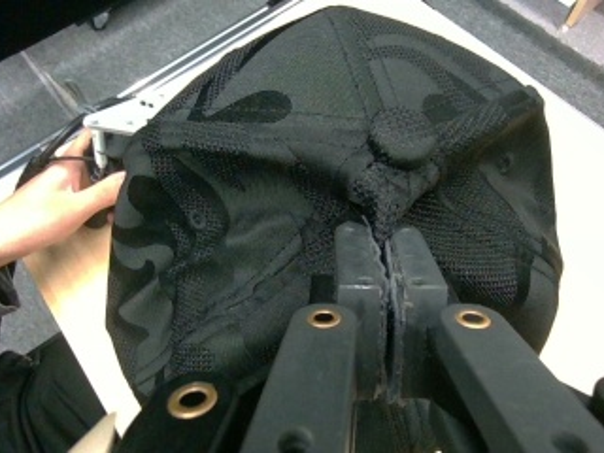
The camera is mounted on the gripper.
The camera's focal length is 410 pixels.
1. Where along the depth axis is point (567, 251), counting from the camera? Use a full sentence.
Along the camera's viewing axis, point (567, 251) is 0.409 m out.
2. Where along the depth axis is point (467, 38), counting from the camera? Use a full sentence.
Along the camera's viewing axis, point (467, 38) is 0.540 m out.
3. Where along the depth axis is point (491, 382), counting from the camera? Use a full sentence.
Along the camera's viewing axis, point (491, 382) is 0.055 m out.
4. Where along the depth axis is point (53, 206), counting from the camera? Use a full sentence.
Along the camera's viewing axis, point (53, 206) is 0.368 m out.
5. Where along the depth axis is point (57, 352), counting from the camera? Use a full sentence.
Along the camera's viewing axis, point (57, 352) is 0.513 m out.
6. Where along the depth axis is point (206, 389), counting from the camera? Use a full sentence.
Along the camera's viewing axis, point (206, 389) is 0.061 m out.
